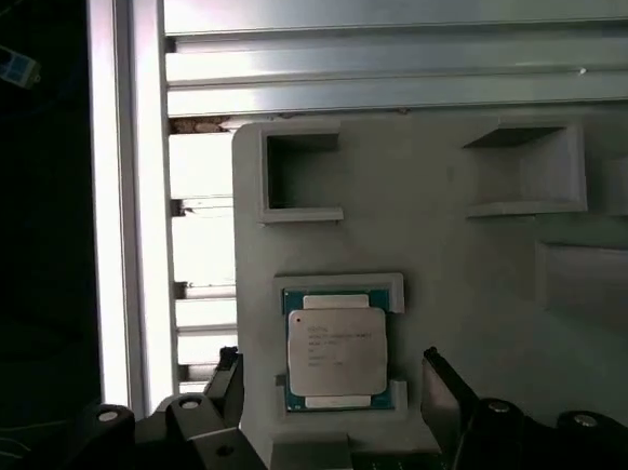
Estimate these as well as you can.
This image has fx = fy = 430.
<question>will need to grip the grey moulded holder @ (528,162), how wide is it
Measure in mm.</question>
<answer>about 46 millimeters</answer>
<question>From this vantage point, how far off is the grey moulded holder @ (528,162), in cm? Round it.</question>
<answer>about 19 centimeters</answer>
